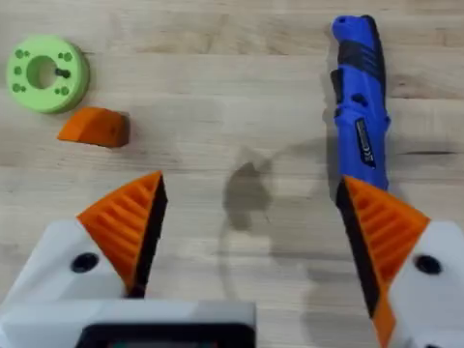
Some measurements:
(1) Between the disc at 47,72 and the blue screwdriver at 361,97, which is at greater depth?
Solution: It's the disc.
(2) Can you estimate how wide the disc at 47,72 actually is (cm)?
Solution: roughly 9.2 cm
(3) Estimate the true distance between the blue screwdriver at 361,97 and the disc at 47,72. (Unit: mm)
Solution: They're about 354 mm apart.
